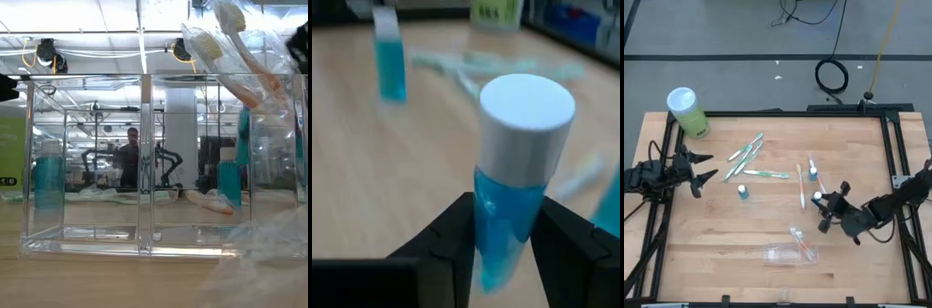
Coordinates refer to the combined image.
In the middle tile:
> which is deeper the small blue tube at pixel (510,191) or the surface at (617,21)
the surface at (617,21)
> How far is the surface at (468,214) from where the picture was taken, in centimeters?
8.3 centimeters
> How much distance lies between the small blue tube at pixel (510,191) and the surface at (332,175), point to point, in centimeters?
19.9 centimeters
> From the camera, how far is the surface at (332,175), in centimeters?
22.7 centimeters
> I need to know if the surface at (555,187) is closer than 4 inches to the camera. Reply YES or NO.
NO
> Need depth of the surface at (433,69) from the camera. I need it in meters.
0.398 meters
